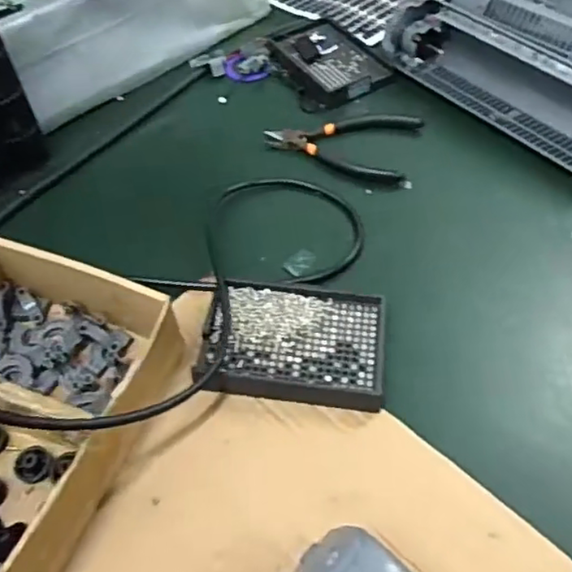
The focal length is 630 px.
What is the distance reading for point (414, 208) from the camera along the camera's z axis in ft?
1.847

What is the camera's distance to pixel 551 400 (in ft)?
1.518

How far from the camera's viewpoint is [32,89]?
22.59 inches

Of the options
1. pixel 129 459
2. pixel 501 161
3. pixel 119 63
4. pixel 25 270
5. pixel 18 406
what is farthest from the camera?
pixel 119 63

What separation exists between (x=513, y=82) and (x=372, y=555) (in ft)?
1.682

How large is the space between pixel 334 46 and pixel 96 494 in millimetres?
506

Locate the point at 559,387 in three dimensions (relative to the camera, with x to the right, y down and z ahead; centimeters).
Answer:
(19.6, 7.1, 46.8)

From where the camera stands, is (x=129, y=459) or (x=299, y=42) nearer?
(x=129, y=459)

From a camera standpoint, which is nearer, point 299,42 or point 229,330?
point 229,330

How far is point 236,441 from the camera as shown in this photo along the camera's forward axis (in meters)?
0.446

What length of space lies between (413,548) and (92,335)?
0.854ft

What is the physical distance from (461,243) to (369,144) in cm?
14.1

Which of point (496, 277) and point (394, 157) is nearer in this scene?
point (496, 277)

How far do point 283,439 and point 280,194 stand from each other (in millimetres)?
230

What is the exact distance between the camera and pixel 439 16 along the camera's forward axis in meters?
0.628

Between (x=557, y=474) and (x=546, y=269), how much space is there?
167 millimetres

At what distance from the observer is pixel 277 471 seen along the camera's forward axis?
431mm

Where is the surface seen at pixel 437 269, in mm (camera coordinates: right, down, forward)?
(126, -15, 528)

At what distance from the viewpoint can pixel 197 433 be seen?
45.1 centimetres

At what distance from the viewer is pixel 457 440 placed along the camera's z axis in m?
0.445

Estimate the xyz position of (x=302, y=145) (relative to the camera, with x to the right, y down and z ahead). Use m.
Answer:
(0.017, -0.139, 0.610)

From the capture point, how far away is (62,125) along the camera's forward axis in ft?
2.062

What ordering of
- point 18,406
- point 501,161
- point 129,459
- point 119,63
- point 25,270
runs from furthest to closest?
point 119,63 > point 501,161 > point 25,270 > point 129,459 > point 18,406
